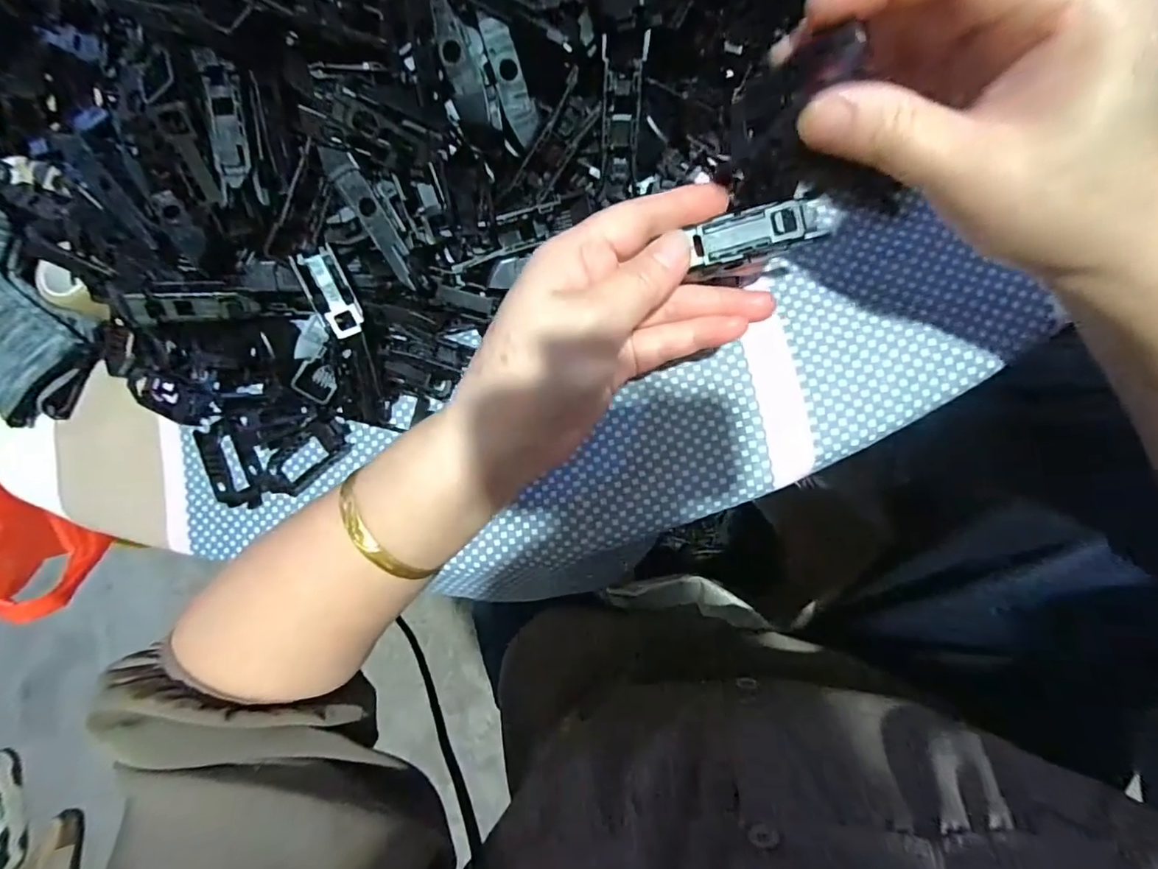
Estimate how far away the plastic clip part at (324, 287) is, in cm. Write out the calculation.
Opposite edges: (310, 254), (351, 337)
Actual size ≈ 4.3 cm
Size in the image = √((351 - 310)² + (337 - 254)²) = 93 px
Focal length ≈ 530 px
Depth = focal length × actual size / size in the image = 530 × 4.3 / 93 = 24.5 cm
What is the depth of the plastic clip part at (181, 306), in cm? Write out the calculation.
Opposite edges: (122, 310), (260, 305)
Actual size ≈ 6.6 cm
Size in the image = √((260 - 122)² + (310 - 305)²) = 138 px
Depth = focal length × actual size / size in the image = 530 × 6.6 / 138 = 25.3 cm
